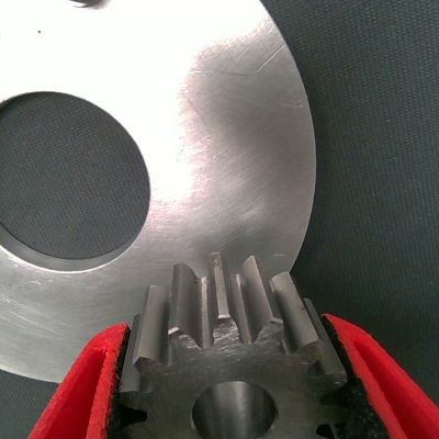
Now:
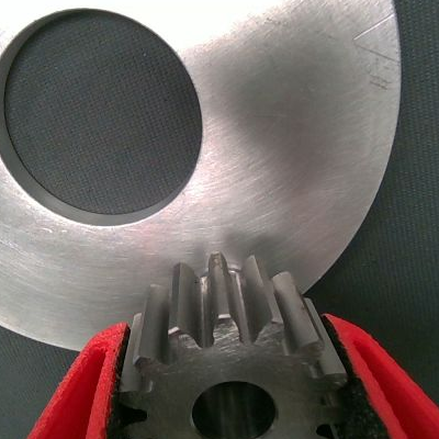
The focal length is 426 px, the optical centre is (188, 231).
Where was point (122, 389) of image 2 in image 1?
on the gripper
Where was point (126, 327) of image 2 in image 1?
on the gripper
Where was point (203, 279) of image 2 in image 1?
on the gripper
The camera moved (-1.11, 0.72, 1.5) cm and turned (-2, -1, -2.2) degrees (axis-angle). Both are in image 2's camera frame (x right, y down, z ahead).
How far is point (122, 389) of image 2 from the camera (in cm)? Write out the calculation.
Match in image 1: it moves with the camera, so can't triangulate
Depth by eye ~ 7.5 cm
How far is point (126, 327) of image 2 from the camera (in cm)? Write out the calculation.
Match in image 1: it moves with the camera, so can't triangulate
Depth by eye ~ 9.2 cm
